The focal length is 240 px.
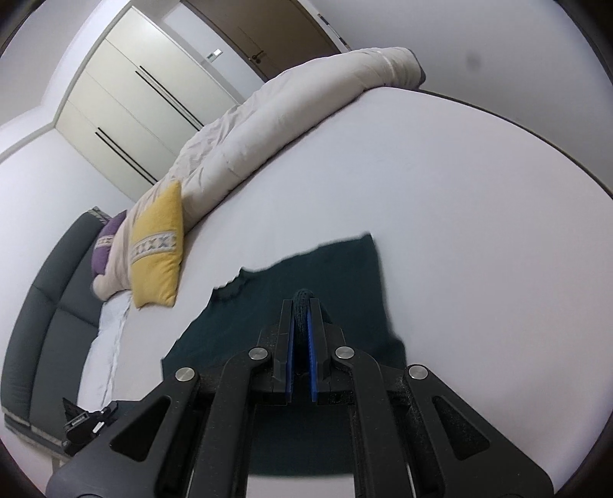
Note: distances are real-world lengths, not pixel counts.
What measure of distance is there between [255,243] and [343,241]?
23.9 centimetres

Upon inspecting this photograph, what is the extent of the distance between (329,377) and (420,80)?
889mm

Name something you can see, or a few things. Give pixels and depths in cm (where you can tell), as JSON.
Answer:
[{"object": "grey headboard", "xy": [46, 307]}, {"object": "wardrobe", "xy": [127, 100], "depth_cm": 156.6}, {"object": "purple cushion", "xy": [104, 249], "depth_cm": 112.7}]

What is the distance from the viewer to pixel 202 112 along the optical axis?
1877mm

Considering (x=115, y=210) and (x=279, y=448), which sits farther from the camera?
(x=115, y=210)

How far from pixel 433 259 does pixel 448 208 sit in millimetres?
77

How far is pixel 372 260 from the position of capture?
0.31 m

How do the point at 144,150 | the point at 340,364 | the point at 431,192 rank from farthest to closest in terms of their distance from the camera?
the point at 144,150 > the point at 431,192 > the point at 340,364

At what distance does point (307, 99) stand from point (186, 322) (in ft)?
2.33

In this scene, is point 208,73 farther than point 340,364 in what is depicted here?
Yes

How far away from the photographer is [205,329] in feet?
1.53

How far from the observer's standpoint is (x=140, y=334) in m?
0.73

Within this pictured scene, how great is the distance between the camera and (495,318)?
0.17 meters

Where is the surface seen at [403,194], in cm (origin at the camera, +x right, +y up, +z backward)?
(15.5, 8.7, -33.5)

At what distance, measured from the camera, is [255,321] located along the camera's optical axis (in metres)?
0.39

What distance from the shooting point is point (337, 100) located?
0.59 meters

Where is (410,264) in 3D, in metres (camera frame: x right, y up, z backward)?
(0.135, -0.016, -0.274)

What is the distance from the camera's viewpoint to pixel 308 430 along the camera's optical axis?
0.22 metres
